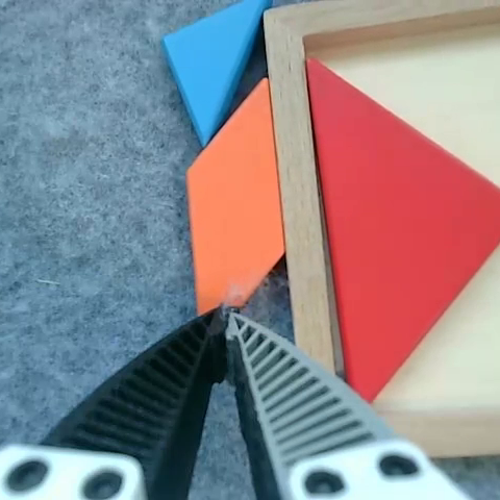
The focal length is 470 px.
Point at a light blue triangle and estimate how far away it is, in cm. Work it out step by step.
Position in the image: (213, 57)
Endpoints: (161, 40), (243, 75)
Apparent span = √((243 − 161)² + (75 − 40)²) = 89 px
Real span ≈ 2.5 cm
Depth = focal length × real span / apparent span = 470 × 2.5 / 89 = 13.2 cm
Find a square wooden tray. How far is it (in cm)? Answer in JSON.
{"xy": [298, 198], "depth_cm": 12.3}
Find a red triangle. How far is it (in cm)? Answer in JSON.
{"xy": [400, 229], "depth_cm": 11.8}
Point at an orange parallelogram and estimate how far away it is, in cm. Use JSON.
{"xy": [234, 203], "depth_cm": 12.5}
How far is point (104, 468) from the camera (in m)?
0.07
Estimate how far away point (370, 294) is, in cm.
11.8
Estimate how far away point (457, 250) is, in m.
0.12
